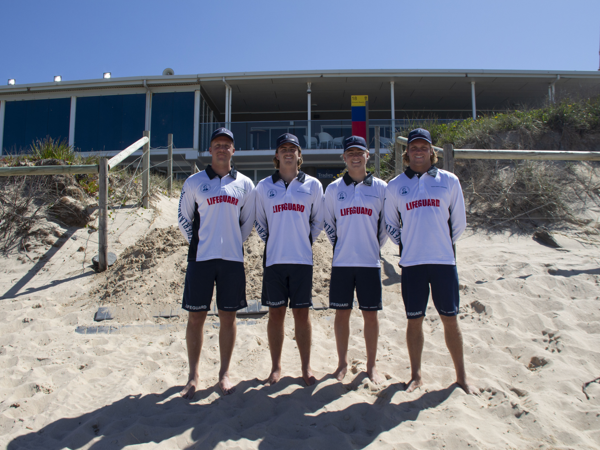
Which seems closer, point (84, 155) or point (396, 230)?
point (396, 230)

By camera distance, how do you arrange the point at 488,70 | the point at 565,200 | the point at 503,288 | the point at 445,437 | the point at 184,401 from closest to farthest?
the point at 445,437, the point at 184,401, the point at 503,288, the point at 565,200, the point at 488,70

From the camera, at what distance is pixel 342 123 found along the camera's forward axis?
13.6 m

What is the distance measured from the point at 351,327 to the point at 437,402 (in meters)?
1.37

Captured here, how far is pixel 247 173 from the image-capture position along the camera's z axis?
16.4 meters

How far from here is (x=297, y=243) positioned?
2.91m

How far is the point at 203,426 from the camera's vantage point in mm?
2353

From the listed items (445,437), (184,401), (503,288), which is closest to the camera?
(445,437)

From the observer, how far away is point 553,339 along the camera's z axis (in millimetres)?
3102

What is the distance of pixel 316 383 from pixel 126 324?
2323 millimetres

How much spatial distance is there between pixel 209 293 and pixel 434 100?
645 inches

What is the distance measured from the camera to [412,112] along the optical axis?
56.2 ft

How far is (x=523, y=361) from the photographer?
2930mm

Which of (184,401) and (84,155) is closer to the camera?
(184,401)

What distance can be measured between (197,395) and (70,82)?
617 inches

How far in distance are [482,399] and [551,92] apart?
15.7 metres

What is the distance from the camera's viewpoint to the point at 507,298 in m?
3.80

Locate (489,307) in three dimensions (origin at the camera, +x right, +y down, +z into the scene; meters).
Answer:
(1.81, 0.79, 3.70)

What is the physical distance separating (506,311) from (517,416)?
57.7 inches

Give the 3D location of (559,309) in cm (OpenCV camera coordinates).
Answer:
(237, 77, 352)

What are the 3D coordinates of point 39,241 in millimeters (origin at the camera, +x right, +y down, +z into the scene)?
(-4001, 245, 6015)

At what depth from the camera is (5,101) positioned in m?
15.3

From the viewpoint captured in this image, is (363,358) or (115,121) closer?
(363,358)
